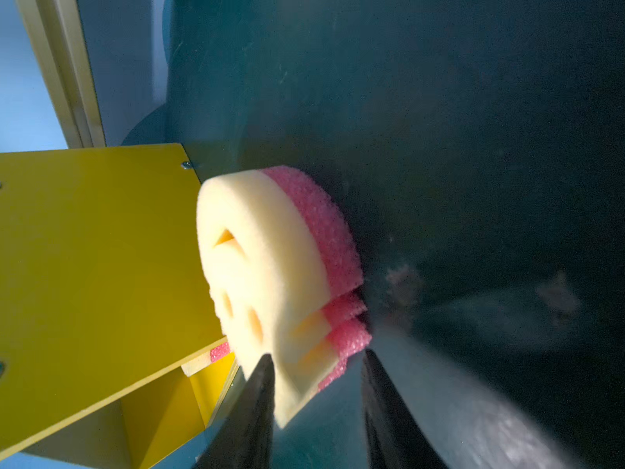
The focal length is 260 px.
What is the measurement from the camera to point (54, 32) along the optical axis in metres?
0.173

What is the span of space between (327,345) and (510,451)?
5.9 cm

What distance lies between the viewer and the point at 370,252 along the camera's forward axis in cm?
10.4

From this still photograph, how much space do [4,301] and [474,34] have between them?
244 mm

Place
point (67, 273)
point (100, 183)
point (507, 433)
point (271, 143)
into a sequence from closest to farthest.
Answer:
point (507, 433), point (271, 143), point (67, 273), point (100, 183)

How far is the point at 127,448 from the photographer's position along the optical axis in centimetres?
49.1

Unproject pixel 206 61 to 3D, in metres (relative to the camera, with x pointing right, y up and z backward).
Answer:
(-0.078, 0.118, -0.184)

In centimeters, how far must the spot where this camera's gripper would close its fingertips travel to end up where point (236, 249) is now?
5.0

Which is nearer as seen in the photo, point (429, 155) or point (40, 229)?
point (429, 155)

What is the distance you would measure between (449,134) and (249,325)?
0.334ft

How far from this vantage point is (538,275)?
64 millimetres

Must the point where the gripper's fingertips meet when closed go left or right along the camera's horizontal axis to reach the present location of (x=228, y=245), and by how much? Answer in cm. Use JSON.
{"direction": "left", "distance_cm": 3.6}

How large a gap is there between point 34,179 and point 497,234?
28.8cm

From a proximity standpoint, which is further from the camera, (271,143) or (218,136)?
(218,136)

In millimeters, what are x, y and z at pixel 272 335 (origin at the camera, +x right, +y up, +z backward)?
(-14, -32, -94)

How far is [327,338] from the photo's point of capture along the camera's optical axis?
101 millimetres

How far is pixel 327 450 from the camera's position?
0.571 feet

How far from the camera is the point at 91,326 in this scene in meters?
0.160

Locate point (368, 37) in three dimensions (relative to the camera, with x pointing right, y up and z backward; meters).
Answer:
(0.018, 0.060, -0.081)

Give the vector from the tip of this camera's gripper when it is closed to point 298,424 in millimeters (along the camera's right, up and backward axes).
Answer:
(-9, -85, -104)

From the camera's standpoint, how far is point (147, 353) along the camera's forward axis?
0.164 m

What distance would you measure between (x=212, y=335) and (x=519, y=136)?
18.9cm

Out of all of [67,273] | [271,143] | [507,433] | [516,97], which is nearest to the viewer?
[516,97]

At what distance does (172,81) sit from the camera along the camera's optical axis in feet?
0.851

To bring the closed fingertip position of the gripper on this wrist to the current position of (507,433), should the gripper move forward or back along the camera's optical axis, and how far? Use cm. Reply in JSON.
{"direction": "back", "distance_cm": 1.8}

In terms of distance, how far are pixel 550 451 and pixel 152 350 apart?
18.4cm

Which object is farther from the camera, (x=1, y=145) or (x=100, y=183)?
(x=1, y=145)
